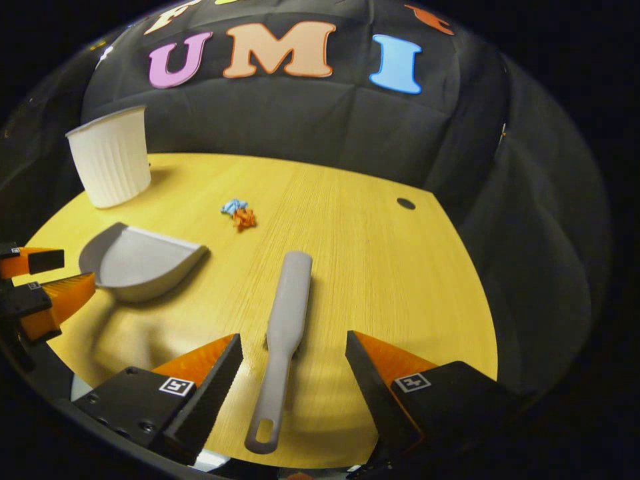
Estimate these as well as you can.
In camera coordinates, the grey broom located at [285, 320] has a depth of 17.1 cm.
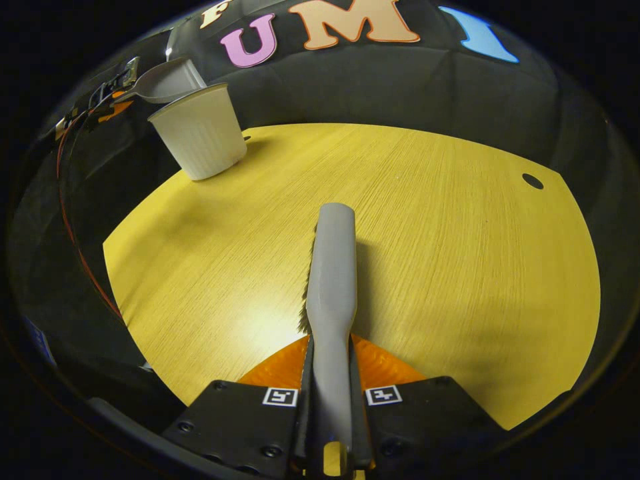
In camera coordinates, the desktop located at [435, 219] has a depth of 20.2 cm.
